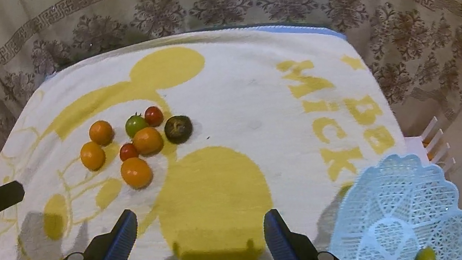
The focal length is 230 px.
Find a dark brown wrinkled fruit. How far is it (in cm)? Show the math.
Pixel: (179, 126)
Edge pixels: (164, 129), (192, 129)
Apparent size = 192 − 164 = 28 px
Actual size ≈ 3.8 cm
Distance from the camera = focal length × actual size ÷ apparent size = 230 × 3.8 ÷ 28 = 31.2 cm
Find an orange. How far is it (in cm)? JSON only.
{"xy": [136, 172], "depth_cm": 27.1}
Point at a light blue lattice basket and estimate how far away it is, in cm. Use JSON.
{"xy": [381, 227], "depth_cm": 18.3}
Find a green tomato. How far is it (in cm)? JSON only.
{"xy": [136, 123], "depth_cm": 31.2}
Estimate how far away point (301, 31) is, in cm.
40.0
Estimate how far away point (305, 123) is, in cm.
27.9
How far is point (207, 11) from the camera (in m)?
0.451
